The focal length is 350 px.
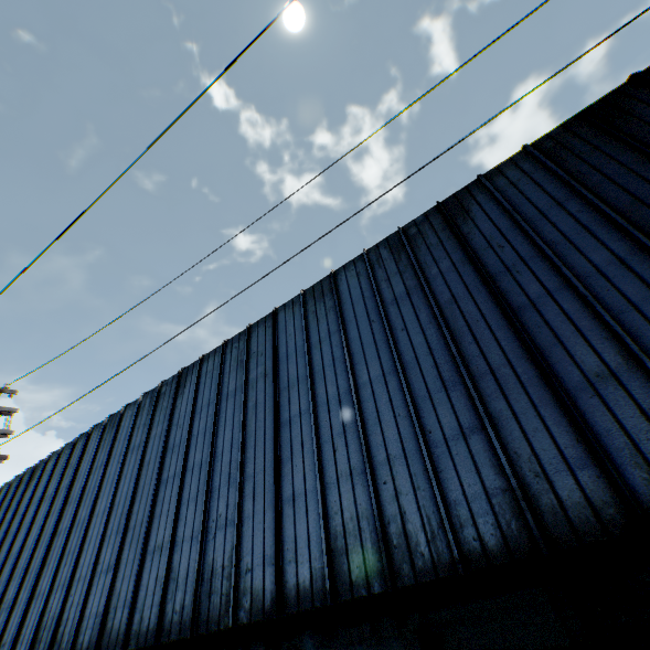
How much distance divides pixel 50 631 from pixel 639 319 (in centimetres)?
1980

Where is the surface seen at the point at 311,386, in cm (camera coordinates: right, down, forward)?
(-40, 188, 1074)

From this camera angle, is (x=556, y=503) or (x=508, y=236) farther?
(x=508, y=236)

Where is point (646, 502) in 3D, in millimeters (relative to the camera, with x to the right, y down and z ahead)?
(4880, 2702, 5201)

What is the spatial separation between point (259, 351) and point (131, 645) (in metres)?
9.15

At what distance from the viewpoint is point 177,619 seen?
9.45 meters

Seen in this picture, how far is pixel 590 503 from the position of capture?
18.3ft

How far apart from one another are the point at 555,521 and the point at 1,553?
2502cm

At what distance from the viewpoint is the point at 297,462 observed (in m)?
9.65

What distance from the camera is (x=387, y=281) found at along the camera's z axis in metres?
11.1

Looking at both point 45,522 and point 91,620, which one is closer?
point 91,620

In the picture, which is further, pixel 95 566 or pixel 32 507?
pixel 32 507

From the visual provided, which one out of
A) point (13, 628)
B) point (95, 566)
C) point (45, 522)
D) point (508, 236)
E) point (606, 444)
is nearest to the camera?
point (606, 444)

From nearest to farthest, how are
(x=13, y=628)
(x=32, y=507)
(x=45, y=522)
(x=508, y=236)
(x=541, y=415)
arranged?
1. (x=541, y=415)
2. (x=508, y=236)
3. (x=13, y=628)
4. (x=45, y=522)
5. (x=32, y=507)

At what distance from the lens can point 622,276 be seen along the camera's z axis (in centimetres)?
700

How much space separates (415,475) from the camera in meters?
7.54

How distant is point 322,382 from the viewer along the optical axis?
418 inches

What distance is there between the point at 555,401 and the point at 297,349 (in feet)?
25.4

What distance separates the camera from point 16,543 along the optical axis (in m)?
17.8

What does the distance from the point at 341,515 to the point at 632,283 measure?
7.86m

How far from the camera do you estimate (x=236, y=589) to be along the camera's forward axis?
8.80 metres

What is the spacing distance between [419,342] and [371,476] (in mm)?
3524

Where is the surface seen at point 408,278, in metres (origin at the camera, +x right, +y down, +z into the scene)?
(2.54, -1.40, 10.63)
